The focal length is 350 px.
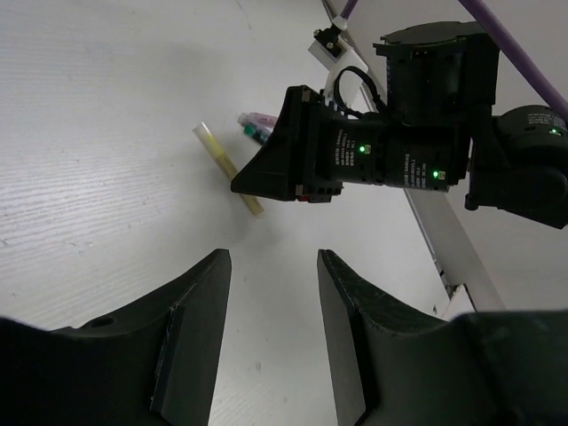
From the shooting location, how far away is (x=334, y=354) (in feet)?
0.333

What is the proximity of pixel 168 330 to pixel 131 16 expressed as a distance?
1.240 ft

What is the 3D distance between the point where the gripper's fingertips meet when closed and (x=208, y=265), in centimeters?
3.7

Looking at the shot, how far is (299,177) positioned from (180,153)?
12.2cm

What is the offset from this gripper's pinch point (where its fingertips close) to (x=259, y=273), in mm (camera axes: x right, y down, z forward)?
(-22, 42, 214)

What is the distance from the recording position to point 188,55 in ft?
1.261

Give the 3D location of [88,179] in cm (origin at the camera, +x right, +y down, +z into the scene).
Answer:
(-15.6, -3.0, 27.1)

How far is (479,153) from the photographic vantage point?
0.760 feet

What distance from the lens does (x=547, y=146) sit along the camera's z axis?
0.703 ft

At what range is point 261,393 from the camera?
0.323 meters

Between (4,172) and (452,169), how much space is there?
0.311m

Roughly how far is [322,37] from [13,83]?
0.811 feet

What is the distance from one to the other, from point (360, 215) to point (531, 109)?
30.2 cm

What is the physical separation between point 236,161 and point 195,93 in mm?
85

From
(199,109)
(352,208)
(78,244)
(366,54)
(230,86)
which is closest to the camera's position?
(78,244)

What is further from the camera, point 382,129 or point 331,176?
point 331,176

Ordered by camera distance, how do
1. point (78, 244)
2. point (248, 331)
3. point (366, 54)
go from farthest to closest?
point (366, 54) > point (248, 331) > point (78, 244)

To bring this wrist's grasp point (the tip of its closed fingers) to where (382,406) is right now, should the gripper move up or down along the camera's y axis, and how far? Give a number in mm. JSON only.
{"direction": "down", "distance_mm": 18}

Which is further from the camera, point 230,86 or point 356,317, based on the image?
point 230,86

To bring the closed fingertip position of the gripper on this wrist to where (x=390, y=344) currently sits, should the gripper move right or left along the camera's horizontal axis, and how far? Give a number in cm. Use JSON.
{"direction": "right", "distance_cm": 2.0}

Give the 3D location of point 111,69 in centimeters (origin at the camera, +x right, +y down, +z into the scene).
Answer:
(-15.9, -13.5, 31.2)

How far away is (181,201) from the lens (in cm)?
32.4

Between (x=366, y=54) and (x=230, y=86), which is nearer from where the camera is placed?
(x=230, y=86)

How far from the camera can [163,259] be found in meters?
0.295

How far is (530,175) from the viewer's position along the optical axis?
21.8 centimetres

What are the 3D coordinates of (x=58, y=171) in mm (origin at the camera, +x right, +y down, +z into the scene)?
(-171, -35, 257)

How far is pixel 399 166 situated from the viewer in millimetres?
266
